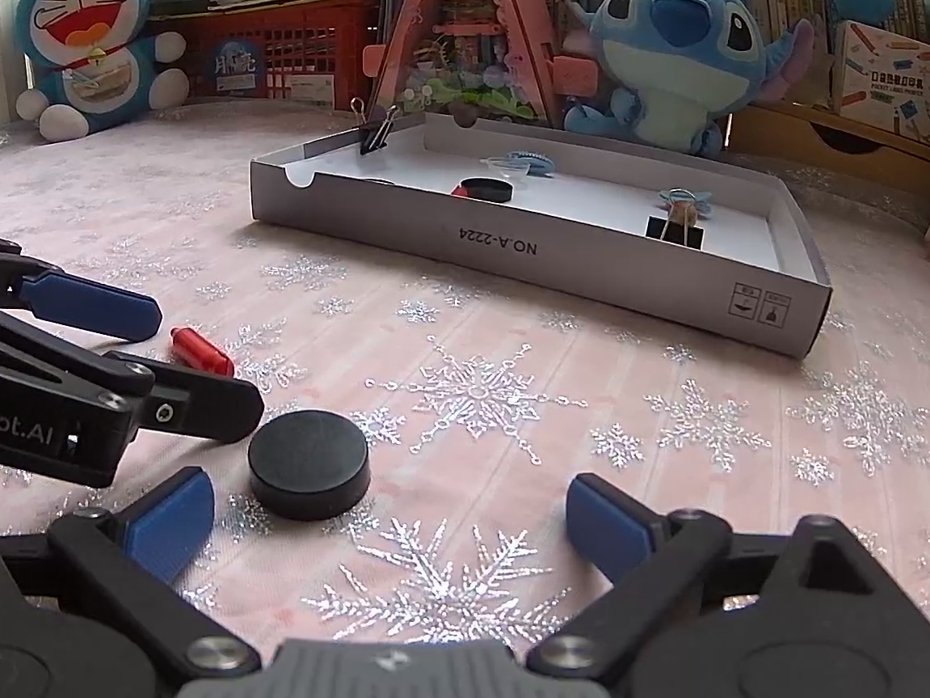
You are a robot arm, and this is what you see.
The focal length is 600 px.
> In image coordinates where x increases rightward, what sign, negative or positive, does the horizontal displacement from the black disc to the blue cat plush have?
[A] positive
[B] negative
B
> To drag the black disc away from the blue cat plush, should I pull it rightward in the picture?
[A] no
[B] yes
B
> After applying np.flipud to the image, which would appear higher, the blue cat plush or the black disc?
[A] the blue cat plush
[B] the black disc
B
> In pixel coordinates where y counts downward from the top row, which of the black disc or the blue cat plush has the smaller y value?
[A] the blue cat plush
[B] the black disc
A
